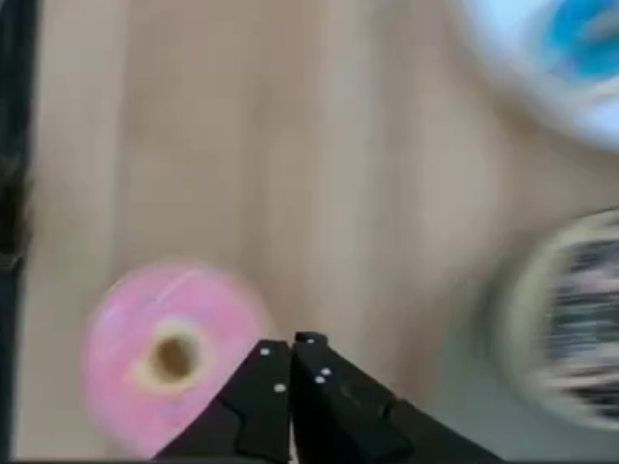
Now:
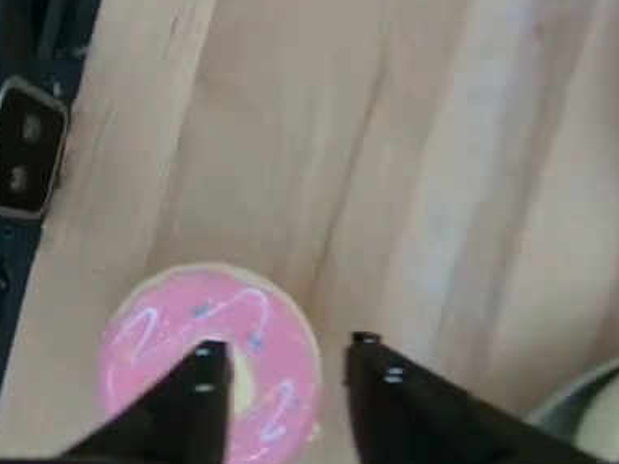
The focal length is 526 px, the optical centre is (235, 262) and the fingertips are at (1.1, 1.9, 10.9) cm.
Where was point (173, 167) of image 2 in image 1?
[115, 206]
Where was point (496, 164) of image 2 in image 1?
[378, 134]
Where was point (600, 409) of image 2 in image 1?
[521, 296]
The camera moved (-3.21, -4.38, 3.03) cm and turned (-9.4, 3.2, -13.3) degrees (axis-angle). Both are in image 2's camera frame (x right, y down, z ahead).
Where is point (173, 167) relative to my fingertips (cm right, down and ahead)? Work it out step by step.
In image 1: (115, 206)
Lens distortion: small
With the camera's turn undone = (115, 206) rotated by (9.4, -3.2, 13.3) degrees = (106, 84)
Shift in y = 84 - 167 = -83 px
Pixels from centre = 84 - 262 = -178 px
Depth = (focal length * move down - pixels from centre * move ahead) / shift = (526 * (-4.38) - (-178) * 3.03) / (-83) = (-2303.88 - (-539.34)) / (-83) = -1764.54 / (-83) = 21.3 cm
Right of the camera = (x - centre x) * depth / focal length = (173 - 235) * 21.3 / 526 = -2.5 cm
Down from the camera = (y - centre y) * depth / focal length = (167 - 262) * 21.3 / 526 = -3.8 cm
Offset = (right, down, depth) - fingertips = (-2.5, -3.8, 21.3) - (1.1, 1.9, 10.9) = (-3.6, -5.7, 10.4) cm
Would closing now pinch that exact spot? no
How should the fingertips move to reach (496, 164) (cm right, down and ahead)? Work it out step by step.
In image 1: (378, 134)
Lens distortion: small
With the camera's turn undone = (378, 134) rotated by (9.4, -3.2, 13.3) degrees = (390, 77)
Shift in x = 390 - 496 = -106 px
Pixels from centre = 390 - 235 = 155 px
Depth = (focal length * move right - pixels from centre * move ahead) / shift = (526 * (-3.21) - 155 * 3.03) / (-106) = (-1688.46 - 469.65) / (-106) = -2158.11 / (-106) = 20.4 cm
Right of the camera = (x - centre x) * depth / focal length = (496 - 235) * 20.4 / 526 = 10.1 cm
Down from the camera = (y - centre y) * depth / focal length = (164 - 262) * 20.4 / 526 = -3.8 cm
Offset = (right, down, depth) - fingertips = (10.1, -3.8, 20.4) - (1.1, 1.9, 10.9) = (9.0, -5.7, 9.5) cm
Would closing now pinch that exact spot? no
